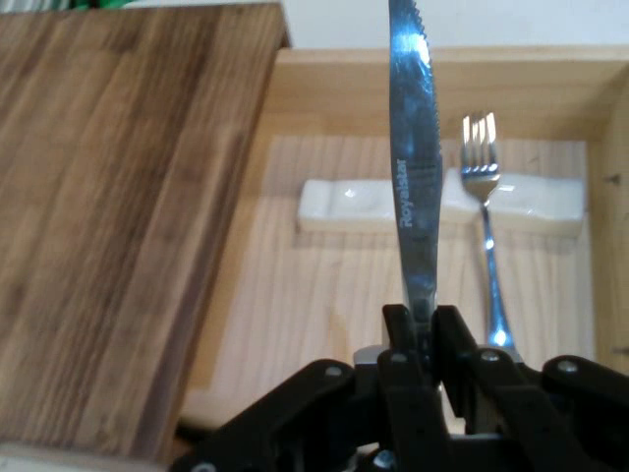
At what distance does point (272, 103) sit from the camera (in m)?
0.523

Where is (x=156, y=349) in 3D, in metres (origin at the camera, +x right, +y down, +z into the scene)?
(-0.092, 0.067, 0.348)

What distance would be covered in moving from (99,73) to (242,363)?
25.4 cm

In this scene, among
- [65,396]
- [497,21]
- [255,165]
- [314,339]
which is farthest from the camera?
[497,21]

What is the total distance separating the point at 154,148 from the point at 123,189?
37 mm

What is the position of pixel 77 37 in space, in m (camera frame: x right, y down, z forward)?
(-0.198, -0.165, 0.500)

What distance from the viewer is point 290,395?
4.87 inches

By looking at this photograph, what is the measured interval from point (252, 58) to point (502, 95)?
0.197 metres

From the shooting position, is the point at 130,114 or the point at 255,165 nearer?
the point at 130,114

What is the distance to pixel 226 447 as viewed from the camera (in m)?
0.106

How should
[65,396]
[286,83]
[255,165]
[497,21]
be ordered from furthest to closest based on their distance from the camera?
[497,21] > [255,165] > [286,83] > [65,396]

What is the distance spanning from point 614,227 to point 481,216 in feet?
0.302

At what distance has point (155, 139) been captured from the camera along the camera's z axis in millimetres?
430

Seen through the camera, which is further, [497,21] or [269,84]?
[497,21]

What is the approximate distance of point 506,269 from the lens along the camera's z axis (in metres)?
0.451

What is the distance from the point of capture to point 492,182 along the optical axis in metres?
0.461

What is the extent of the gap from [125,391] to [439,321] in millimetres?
233

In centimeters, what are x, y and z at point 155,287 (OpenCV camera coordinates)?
(-9.8, 3.2, 36.9)

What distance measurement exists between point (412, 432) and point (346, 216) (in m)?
0.377

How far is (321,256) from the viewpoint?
19.10 inches

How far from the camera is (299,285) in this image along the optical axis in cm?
47.6

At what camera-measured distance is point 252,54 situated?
0.458 metres

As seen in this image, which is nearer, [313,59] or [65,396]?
[65,396]
